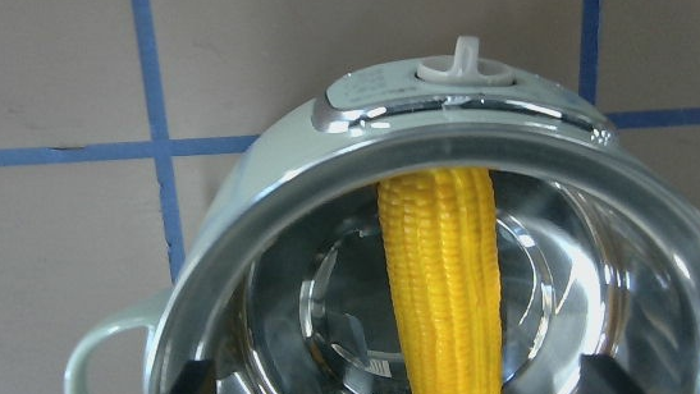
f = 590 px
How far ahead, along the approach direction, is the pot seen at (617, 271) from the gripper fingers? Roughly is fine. around 10 cm
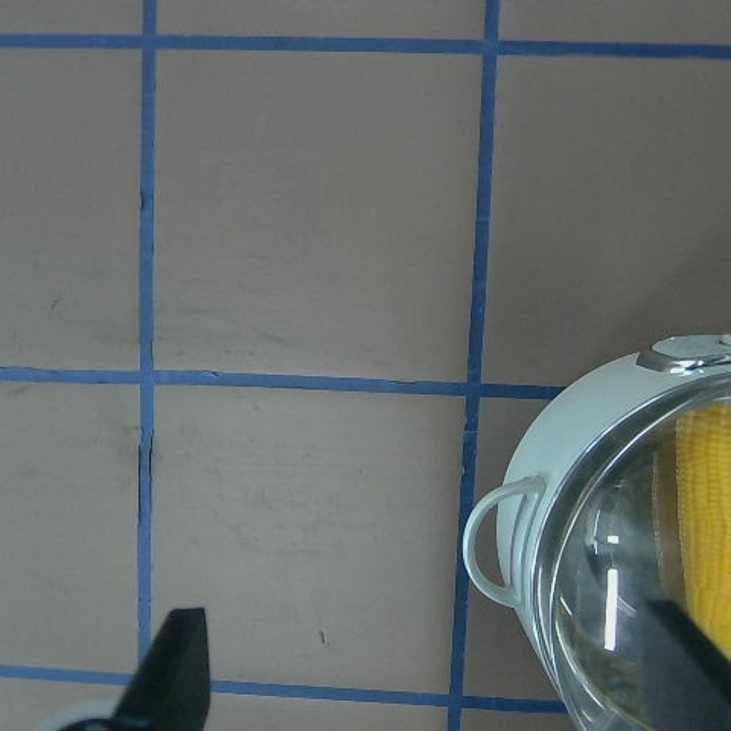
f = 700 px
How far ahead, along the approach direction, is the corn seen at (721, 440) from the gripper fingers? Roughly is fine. around 25 cm
